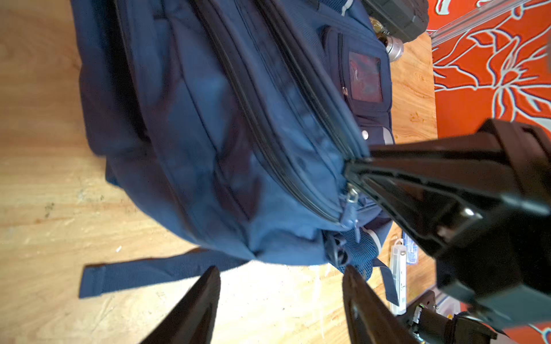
Q: How far left or right should I steer the arm to line up with the bag at (236, 96)?
A: 3cm to the left.
Q: From the fingertips, how far forward (along the gripper axis) is the bag at (236, 96)?
A: ~7cm.
